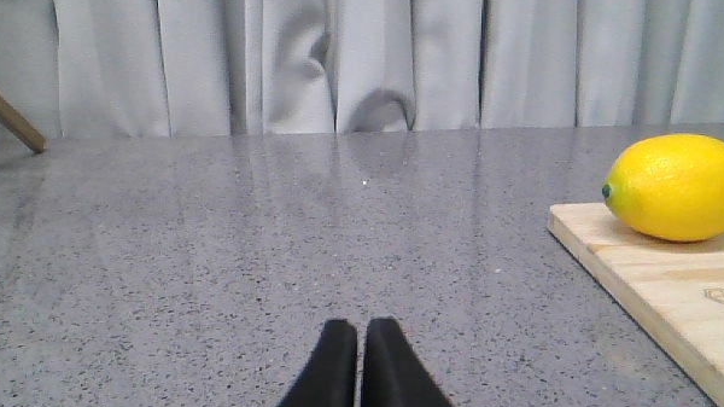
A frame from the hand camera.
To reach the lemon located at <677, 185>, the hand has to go right.
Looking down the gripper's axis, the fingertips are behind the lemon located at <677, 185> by 21.2 centimetres.
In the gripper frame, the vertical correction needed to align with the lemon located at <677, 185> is 4.1 centimetres down.
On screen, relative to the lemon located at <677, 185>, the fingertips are lower.
